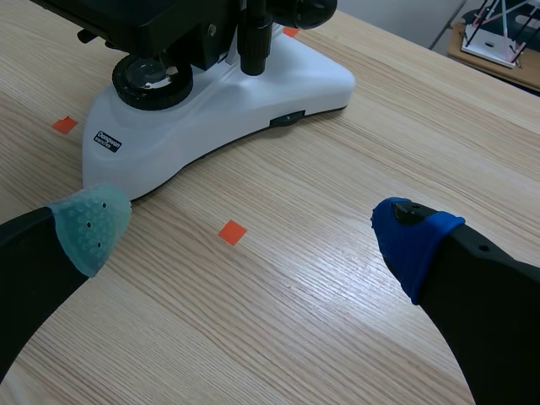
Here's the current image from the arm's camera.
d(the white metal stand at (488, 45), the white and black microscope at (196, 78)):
106.7 centimetres.
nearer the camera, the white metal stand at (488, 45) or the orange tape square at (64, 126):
The orange tape square.
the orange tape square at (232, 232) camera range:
30.5 centimetres.
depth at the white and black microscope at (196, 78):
29.3 centimetres.
